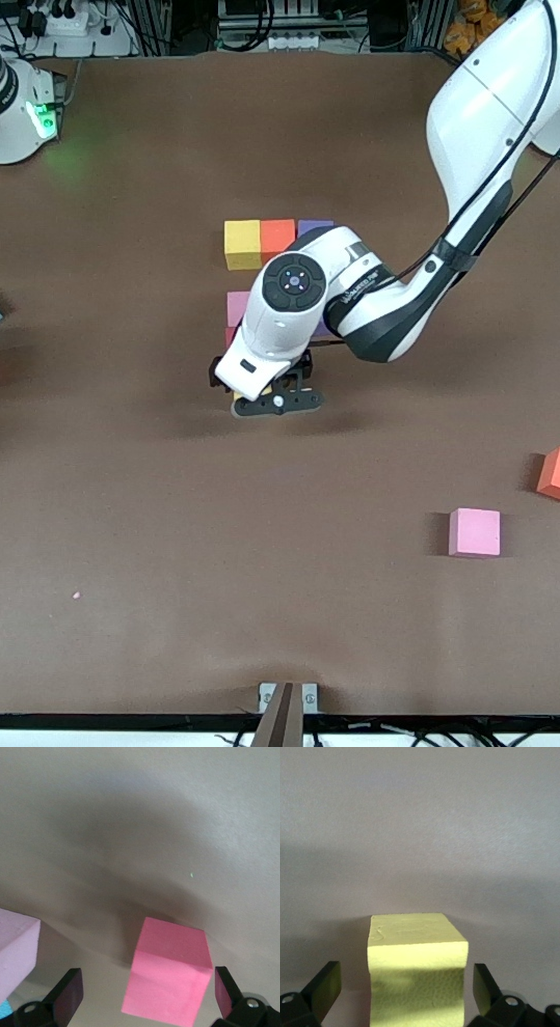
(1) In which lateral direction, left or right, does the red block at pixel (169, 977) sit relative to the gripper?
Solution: right
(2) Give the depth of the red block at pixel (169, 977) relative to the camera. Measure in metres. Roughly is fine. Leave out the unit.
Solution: 0.17
